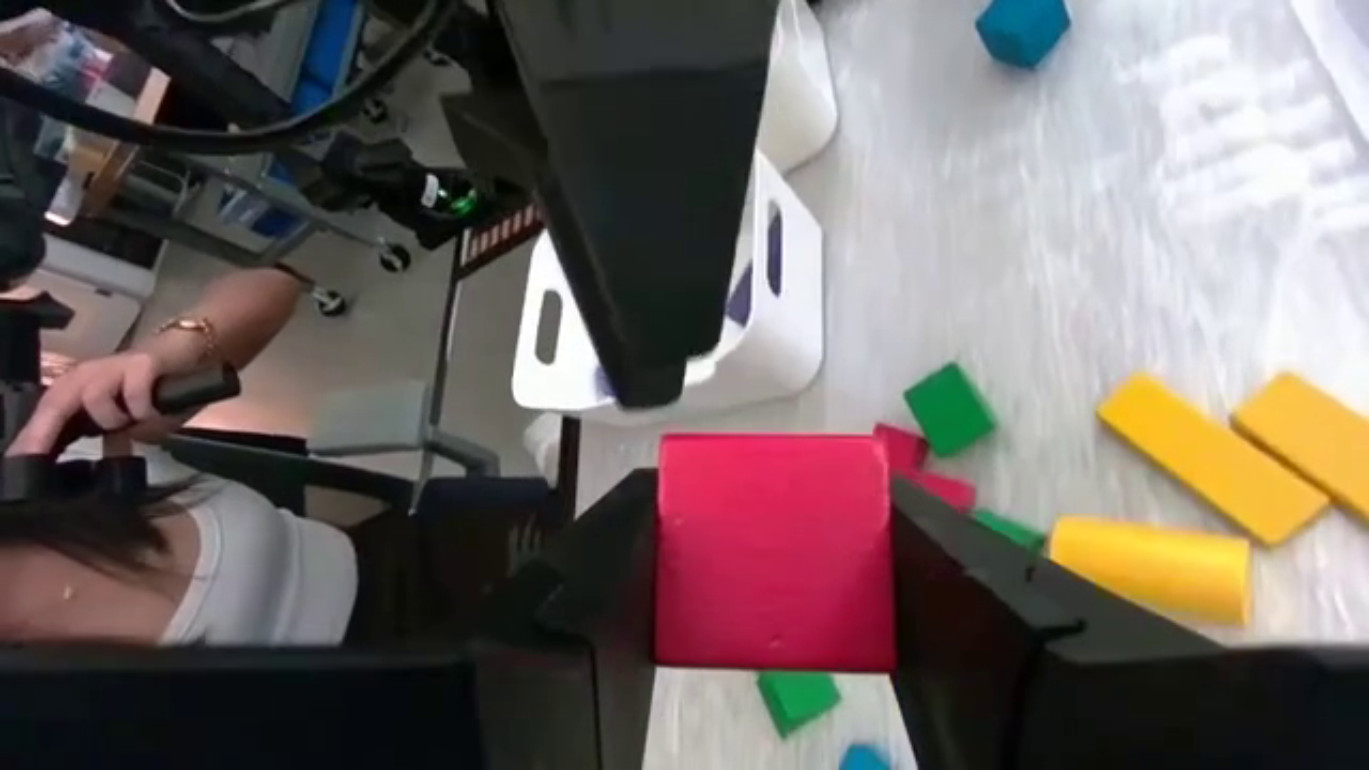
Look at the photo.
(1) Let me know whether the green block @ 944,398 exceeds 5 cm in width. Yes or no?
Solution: No
